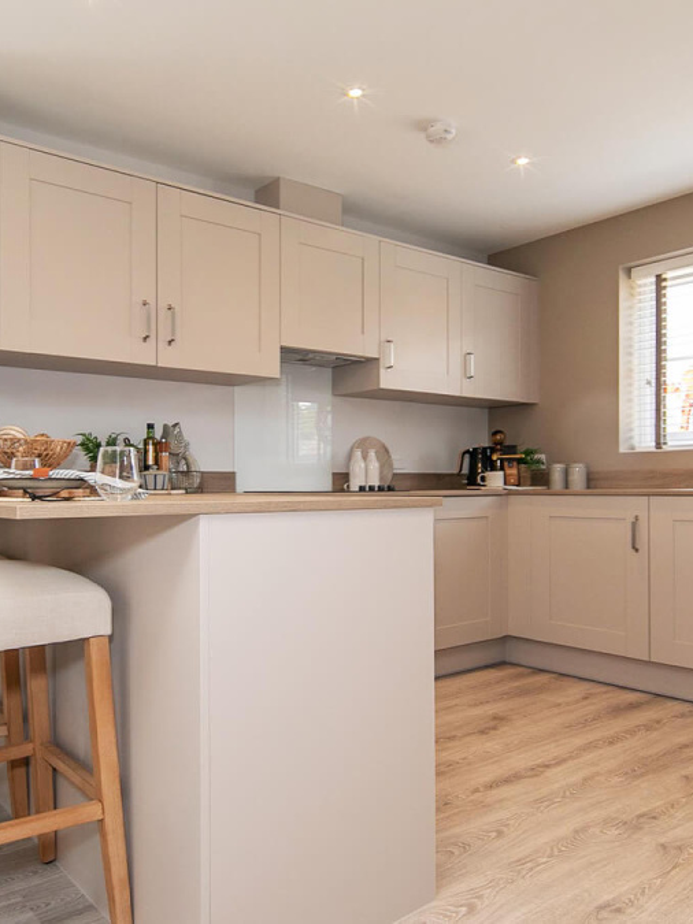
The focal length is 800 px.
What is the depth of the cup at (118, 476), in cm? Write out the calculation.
Edges: (118, 445), (119, 501)
True size ≈ 13.8 cm
Apparent size = √((119 − 118)² + (501 − 445)²) = 56 px
Depth = focal length × true size ÷ apparent size = 800 × 13.8 ÷ 56 = 197.1 cm
